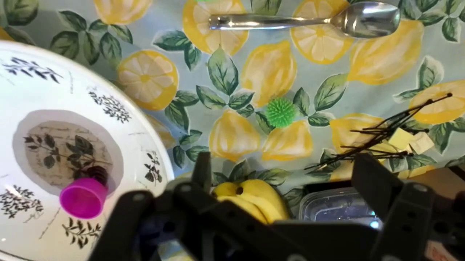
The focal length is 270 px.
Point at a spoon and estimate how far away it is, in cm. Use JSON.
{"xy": [368, 20], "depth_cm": 28.8}
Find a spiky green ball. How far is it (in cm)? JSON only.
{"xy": [280, 110], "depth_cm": 35.2}
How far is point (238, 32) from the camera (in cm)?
30.9
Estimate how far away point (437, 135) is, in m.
0.367
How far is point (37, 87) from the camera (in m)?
0.328
